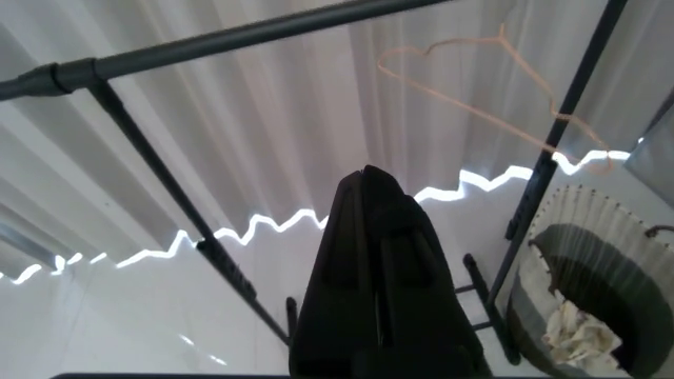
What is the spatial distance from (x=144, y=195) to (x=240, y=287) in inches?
30.58

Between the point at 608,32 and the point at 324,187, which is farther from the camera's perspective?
the point at 324,187

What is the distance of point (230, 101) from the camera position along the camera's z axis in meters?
1.086

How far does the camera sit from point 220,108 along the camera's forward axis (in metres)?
1.103

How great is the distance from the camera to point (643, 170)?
1.525 m

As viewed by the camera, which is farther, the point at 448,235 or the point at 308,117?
the point at 448,235

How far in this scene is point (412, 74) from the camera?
1.112m

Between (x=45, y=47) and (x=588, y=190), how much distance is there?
151.9 centimetres

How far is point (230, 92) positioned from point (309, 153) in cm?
37.0

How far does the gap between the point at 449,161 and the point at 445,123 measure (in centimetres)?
20.2

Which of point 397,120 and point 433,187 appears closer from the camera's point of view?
point 397,120

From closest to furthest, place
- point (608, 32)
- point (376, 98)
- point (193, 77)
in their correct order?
point (608, 32) → point (193, 77) → point (376, 98)

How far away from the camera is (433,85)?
45.47 inches

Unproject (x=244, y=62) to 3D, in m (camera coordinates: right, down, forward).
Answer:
(-0.264, -0.374, 0.999)

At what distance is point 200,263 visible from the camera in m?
1.527

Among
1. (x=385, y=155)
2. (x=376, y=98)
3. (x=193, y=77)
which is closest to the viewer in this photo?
(x=193, y=77)

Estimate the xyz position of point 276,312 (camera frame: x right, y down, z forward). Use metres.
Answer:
(-0.236, 0.481, 1.367)

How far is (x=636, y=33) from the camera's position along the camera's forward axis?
1.117m

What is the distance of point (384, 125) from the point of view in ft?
4.137

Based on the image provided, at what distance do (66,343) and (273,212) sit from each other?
98.5 centimetres

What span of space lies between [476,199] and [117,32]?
1433 millimetres

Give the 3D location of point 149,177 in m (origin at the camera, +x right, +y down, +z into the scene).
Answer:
(-0.689, -0.051, 1.265)

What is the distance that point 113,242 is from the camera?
1496 mm
